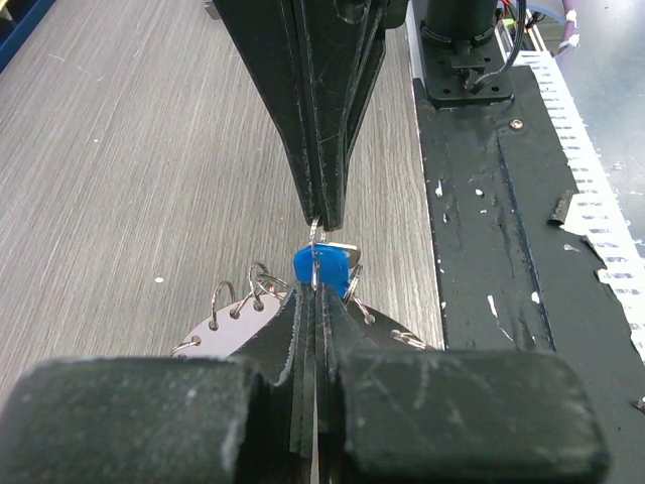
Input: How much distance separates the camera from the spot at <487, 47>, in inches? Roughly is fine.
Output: About 14 inches
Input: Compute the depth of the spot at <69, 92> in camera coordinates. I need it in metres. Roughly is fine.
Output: About 0.40 metres
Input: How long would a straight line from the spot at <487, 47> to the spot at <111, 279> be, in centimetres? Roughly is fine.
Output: About 37 centimetres
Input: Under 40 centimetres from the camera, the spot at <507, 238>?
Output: Yes
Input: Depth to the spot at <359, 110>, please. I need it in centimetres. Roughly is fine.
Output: About 16 centimetres
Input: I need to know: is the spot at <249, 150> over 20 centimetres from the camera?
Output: Yes
